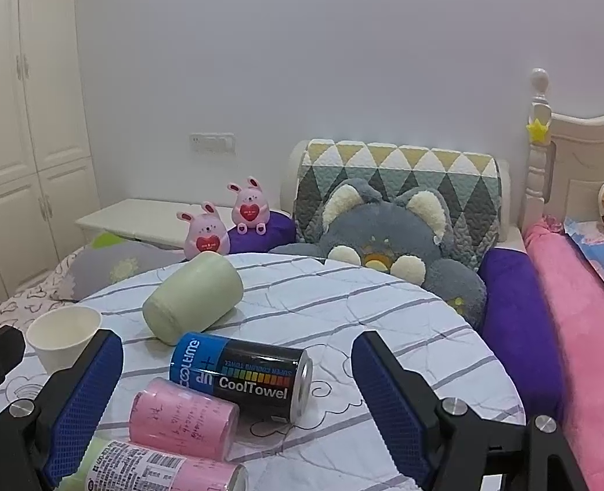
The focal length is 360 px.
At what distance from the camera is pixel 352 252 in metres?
0.955

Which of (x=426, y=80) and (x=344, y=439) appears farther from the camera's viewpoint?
(x=426, y=80)

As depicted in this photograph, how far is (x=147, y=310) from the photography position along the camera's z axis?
0.355m

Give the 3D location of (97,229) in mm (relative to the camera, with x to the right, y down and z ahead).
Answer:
(-930, -74, 1451)

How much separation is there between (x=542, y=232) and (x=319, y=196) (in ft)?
2.487

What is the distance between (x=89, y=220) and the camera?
1524mm

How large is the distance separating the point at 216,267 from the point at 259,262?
0.161 meters

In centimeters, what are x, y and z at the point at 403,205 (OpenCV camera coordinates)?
(28.4, -10.9, 96.4)

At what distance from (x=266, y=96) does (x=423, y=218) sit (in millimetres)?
776

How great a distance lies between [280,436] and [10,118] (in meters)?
1.990

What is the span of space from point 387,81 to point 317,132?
0.329 metres

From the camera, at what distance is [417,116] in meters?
1.113

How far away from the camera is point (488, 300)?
734 mm

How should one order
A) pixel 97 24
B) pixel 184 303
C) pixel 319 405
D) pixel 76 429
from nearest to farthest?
pixel 76 429 → pixel 319 405 → pixel 184 303 → pixel 97 24

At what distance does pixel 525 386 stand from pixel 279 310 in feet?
1.422

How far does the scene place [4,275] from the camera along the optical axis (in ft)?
4.624

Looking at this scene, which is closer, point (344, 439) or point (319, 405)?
point (344, 439)

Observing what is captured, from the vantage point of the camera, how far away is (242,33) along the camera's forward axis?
48.38 inches

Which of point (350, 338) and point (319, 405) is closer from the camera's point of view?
point (319, 405)

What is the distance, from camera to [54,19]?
1.387 meters

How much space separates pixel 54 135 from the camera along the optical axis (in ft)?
5.241

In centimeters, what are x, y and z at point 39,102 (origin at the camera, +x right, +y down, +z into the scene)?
(-140.2, -80.5, 145.6)

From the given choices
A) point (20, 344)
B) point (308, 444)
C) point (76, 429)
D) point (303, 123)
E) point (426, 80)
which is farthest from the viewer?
point (303, 123)
